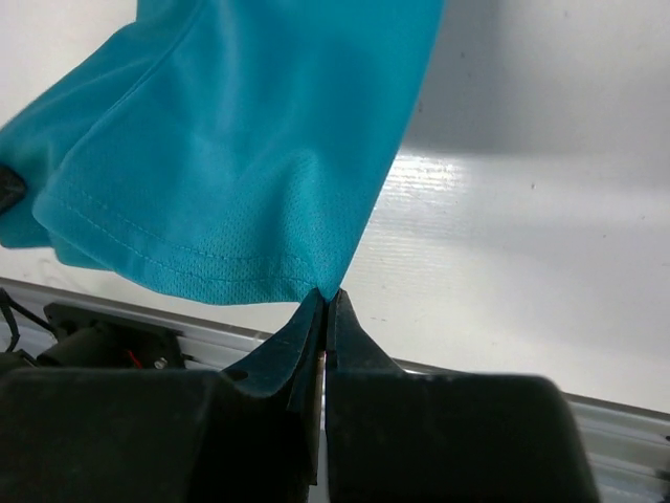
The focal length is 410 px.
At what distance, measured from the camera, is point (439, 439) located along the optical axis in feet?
0.100

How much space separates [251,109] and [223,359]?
28.2 cm

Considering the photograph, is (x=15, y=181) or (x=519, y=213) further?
(x=519, y=213)

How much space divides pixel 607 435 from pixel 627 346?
0.071m

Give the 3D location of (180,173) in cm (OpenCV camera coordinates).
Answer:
(-6.8, -3.2, 17.2)

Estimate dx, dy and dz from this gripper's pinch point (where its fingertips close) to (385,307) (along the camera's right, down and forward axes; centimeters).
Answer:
(3.5, 2.3, 14.5)

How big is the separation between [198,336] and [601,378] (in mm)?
331

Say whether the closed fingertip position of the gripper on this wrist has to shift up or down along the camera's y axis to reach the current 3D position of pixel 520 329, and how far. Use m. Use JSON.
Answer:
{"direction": "down", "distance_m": 0.032}

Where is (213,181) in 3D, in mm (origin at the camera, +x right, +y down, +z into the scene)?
(-53, -28, 168)

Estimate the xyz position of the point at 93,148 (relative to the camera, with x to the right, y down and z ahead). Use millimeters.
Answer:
(-103, -42, 168)

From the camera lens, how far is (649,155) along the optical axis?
19.5cm

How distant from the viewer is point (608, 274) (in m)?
0.225

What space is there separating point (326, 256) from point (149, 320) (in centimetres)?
34.2

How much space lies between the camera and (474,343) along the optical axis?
27.7 centimetres

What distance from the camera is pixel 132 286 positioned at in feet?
1.328

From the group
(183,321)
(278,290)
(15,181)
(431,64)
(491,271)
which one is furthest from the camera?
(183,321)

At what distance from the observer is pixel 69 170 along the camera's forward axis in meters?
0.162

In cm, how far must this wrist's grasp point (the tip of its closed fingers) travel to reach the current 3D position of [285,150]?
6.1

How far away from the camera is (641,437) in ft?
0.845

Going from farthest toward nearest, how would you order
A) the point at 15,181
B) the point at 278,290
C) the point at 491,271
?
1. the point at 491,271
2. the point at 15,181
3. the point at 278,290

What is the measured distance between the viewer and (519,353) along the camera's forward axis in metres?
0.267

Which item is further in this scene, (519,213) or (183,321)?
(183,321)

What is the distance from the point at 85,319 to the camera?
1.467 feet

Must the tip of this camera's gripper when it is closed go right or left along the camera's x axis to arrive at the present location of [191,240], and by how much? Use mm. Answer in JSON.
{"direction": "left", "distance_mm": 52}

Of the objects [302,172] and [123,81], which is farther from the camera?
[123,81]

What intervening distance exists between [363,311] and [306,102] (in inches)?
6.79

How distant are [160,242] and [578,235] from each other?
0.209 meters
